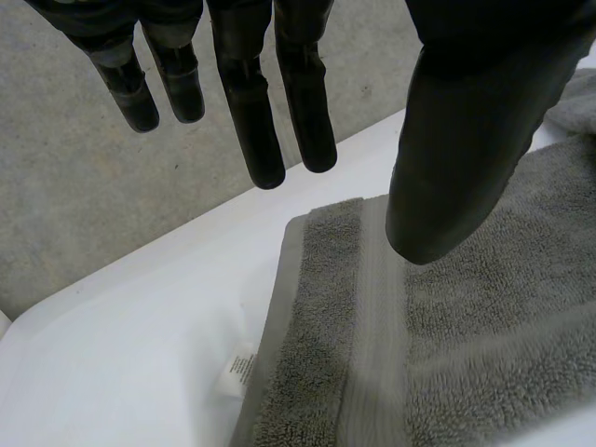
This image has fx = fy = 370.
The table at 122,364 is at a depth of 34.7 centimeters.
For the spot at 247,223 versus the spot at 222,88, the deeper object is the spot at 222,88.
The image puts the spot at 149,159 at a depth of 63.7 centimeters.
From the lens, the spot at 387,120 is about 78.2 centimeters away.
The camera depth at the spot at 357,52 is 74.6 centimeters.
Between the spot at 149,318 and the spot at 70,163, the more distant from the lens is the spot at 70,163.
